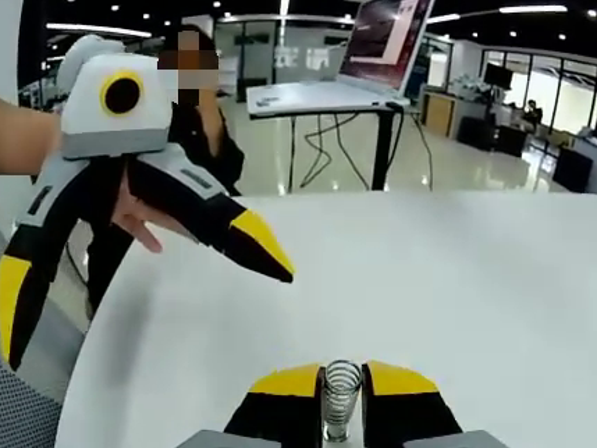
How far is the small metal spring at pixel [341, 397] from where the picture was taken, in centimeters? Estimated at 10.5 cm.
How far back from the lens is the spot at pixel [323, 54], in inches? Depth: 183.5 in.
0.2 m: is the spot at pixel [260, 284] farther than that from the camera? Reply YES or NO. YES
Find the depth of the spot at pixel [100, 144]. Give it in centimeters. About 14.9 cm from the camera.
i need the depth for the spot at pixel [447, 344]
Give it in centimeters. The spot at pixel [447, 344] sits about 20.7 cm away.
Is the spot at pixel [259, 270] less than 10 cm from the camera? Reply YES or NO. NO
